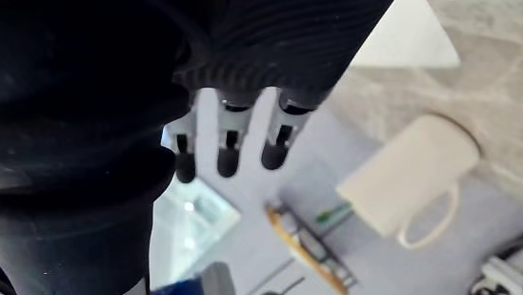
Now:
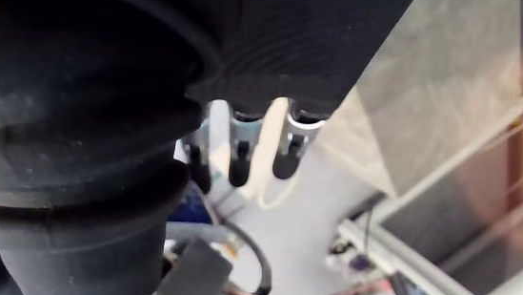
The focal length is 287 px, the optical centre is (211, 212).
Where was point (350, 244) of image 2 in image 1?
[500, 290]
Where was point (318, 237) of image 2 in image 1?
[456, 279]
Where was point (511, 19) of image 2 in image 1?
out of view
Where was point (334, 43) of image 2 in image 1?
on the gripper
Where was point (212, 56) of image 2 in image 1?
on the gripper
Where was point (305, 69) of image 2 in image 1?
on the gripper
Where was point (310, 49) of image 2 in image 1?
on the gripper
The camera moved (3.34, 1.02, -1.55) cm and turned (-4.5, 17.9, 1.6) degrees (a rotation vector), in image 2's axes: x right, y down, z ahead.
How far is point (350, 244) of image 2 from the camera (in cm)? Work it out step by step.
Match in image 1: (500, 290)
Lens distortion: small
With the camera's turn undone = (500, 290) rotated by (4.5, -17.9, -1.6) degrees = (358, 247)
Parallax in x = 358 − 350 = 8 px, too small to triangulate
Depth ≈ 100.6 cm
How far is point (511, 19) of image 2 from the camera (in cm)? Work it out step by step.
Match in image 1: out of view, so can't triangulate
Depth ≈ 23.8 cm
